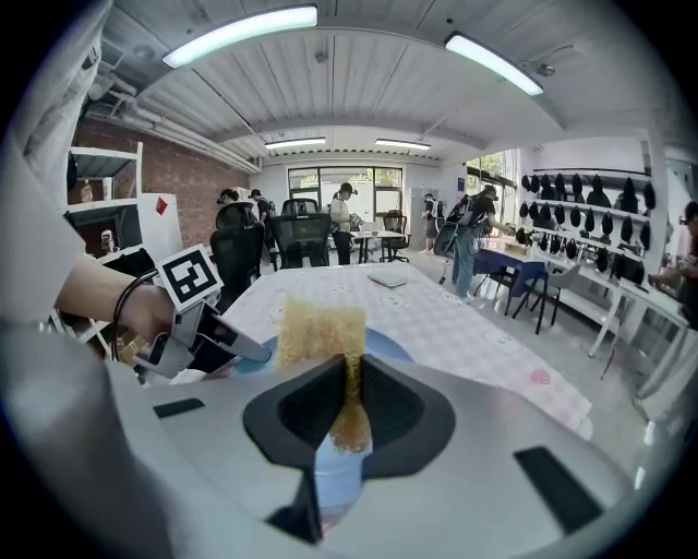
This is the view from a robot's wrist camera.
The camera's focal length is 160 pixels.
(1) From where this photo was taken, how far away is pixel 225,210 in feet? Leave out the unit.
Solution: 2.6
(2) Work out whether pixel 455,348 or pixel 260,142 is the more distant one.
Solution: pixel 260,142
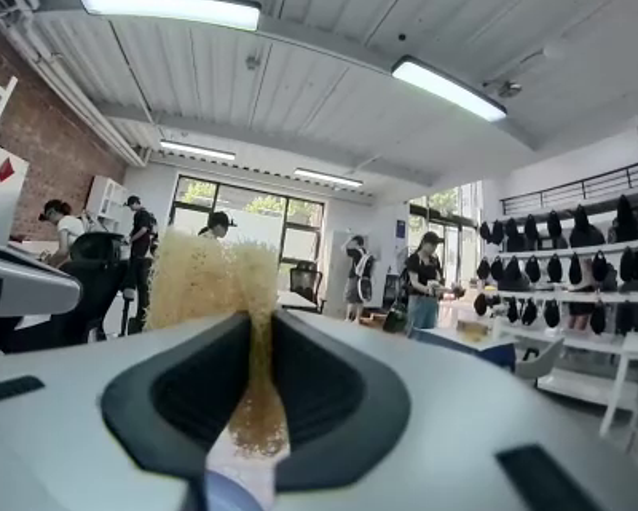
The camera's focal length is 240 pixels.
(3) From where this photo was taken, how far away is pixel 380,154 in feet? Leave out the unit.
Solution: 10.8
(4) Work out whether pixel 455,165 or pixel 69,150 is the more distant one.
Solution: pixel 455,165
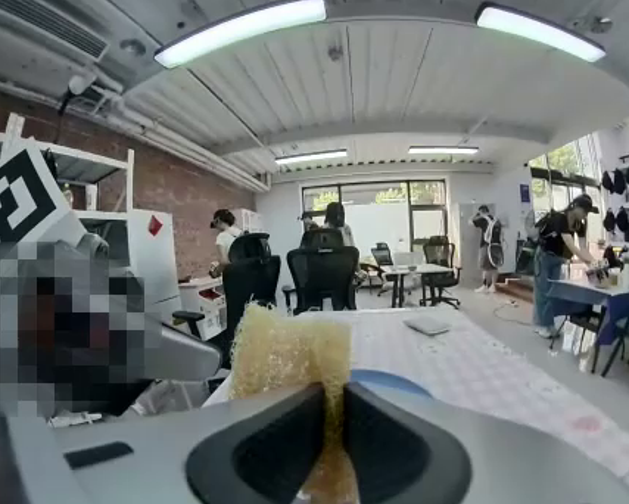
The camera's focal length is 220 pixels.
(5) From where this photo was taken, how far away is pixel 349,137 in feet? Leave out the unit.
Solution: 10.1
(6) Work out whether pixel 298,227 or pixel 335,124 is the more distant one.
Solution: pixel 298,227
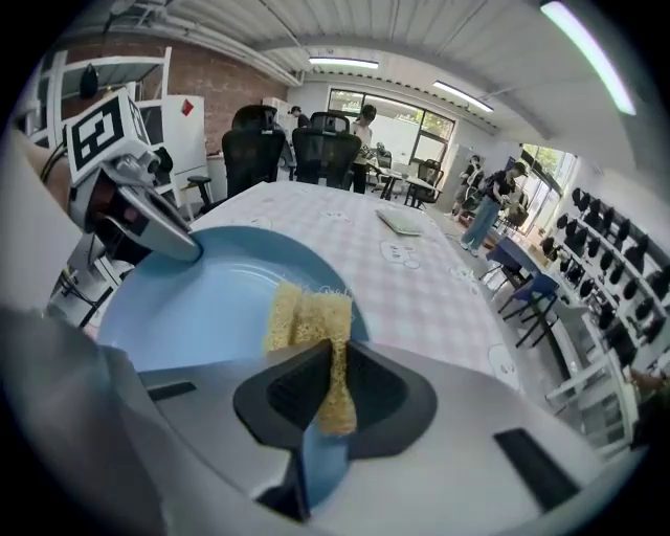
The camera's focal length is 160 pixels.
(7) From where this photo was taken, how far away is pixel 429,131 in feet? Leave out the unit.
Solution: 10.1
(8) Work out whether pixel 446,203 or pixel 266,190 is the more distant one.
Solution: pixel 446,203
